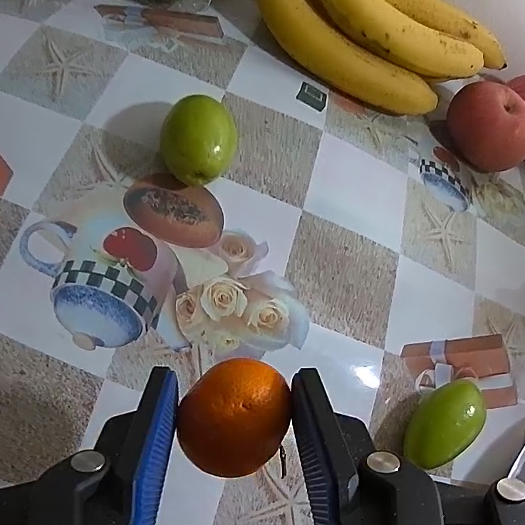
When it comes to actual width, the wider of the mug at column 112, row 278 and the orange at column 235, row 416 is the mug.
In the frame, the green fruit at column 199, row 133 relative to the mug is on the right.
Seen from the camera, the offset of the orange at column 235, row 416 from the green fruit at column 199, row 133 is 0.6 inches right, 4.1 inches down and 3.7 inches back.
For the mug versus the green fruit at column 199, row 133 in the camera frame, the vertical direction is down.
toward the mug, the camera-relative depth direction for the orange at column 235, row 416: farther
